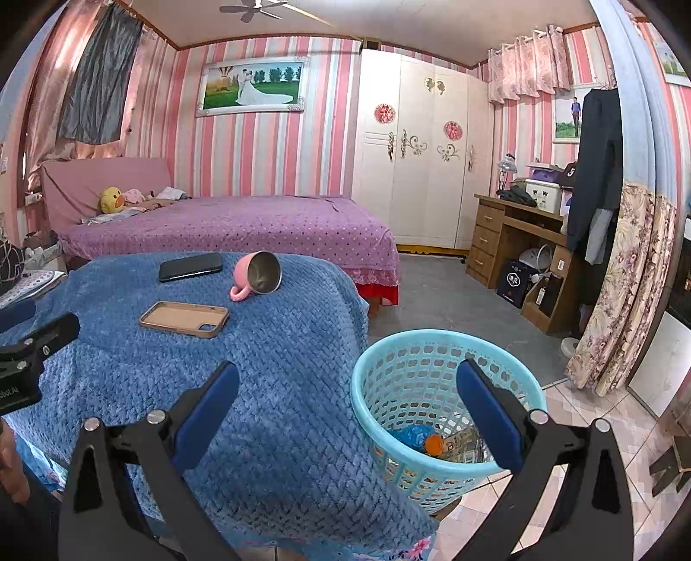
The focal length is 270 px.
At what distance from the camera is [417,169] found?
2434 mm

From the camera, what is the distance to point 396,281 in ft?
4.06

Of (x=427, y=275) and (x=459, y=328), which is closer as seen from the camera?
(x=459, y=328)

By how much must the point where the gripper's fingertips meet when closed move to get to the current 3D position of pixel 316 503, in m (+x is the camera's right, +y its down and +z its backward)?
(-0.025, 0.139, -0.028)

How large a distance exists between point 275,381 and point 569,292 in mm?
1739

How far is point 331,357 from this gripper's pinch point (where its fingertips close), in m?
0.21

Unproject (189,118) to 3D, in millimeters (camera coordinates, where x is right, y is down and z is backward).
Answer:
(-1897, -1994, -2353)

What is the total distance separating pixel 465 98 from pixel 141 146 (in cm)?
357.2

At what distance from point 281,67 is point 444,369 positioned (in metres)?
3.39

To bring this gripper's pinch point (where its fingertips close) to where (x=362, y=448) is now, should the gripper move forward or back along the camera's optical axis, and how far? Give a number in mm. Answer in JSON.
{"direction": "forward", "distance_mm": 84}

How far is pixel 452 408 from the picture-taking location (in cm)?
40.3

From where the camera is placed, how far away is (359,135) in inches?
88.00

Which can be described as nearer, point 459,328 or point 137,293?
point 137,293

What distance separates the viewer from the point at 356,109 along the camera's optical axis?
231.3 centimetres

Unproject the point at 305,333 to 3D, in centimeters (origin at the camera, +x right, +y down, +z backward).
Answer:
(-5.7, 7.2, -37.2)

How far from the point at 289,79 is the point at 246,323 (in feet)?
10.41

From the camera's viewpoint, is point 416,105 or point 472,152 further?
point 472,152

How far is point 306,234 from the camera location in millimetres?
1159

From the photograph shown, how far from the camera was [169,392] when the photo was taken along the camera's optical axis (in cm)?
22.9

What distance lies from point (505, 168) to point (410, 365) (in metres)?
2.24

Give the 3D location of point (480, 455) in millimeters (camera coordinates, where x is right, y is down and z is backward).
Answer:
(206, 266, -308)

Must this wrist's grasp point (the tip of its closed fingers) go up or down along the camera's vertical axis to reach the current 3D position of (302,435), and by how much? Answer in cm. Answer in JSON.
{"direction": "down", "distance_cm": 10.3}

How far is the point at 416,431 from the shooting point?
1.338ft

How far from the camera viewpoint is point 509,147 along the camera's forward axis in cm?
218.2

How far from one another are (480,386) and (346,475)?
16.8 cm

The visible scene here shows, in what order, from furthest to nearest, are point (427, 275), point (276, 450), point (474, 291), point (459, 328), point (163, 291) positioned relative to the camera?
1. point (427, 275)
2. point (474, 291)
3. point (459, 328)
4. point (163, 291)
5. point (276, 450)

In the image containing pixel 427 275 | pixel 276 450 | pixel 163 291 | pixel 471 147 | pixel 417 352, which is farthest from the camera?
pixel 471 147
